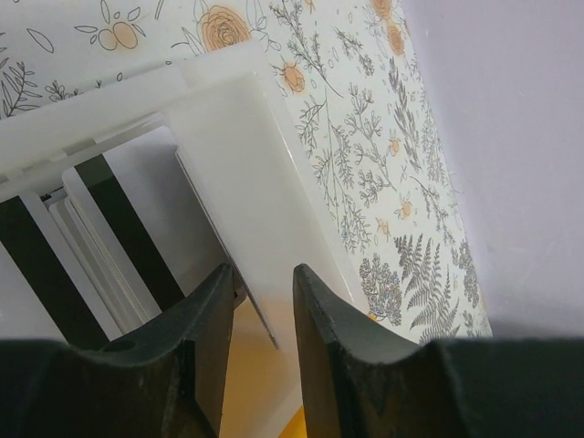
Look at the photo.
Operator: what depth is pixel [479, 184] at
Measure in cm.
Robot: 45.0
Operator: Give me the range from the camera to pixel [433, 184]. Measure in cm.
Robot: 41.5
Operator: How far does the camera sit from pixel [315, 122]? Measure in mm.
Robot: 283
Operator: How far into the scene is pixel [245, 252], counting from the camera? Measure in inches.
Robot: 6.5
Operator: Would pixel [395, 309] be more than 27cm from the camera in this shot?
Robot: yep
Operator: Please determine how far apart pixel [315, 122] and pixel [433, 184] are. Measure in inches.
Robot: 7.4
